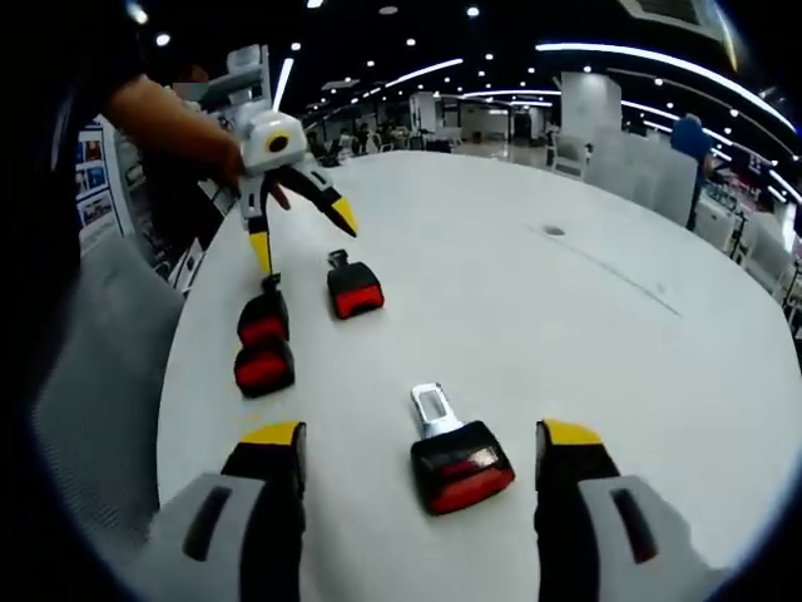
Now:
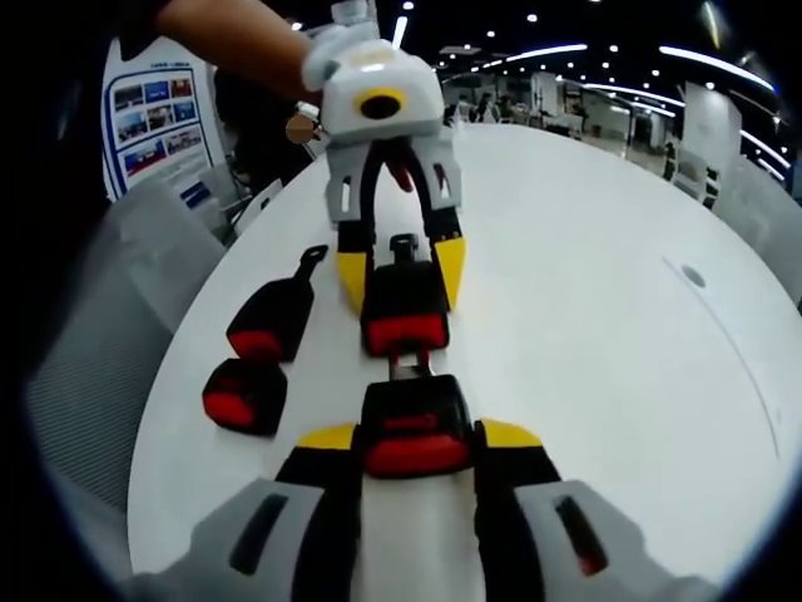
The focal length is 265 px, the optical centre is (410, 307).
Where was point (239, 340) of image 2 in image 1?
[249, 332]
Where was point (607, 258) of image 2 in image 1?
[478, 236]
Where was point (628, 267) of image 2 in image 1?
[495, 237]
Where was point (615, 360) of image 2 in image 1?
[493, 285]
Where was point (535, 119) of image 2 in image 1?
[416, 139]
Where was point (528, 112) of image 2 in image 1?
[408, 134]
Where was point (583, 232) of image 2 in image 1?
[459, 224]
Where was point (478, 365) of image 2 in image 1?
[406, 307]
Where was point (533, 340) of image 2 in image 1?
[435, 288]
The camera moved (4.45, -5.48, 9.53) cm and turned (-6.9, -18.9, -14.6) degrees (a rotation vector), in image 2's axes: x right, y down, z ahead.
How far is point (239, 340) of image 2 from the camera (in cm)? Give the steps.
Same point in image 1: (249, 332)
Lens distortion: too large to triangulate
Depth ≈ 15.0 cm
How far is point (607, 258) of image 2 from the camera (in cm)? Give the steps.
Same point in image 1: (478, 236)
Lens distortion: too large to triangulate
Depth ≈ 21.3 cm
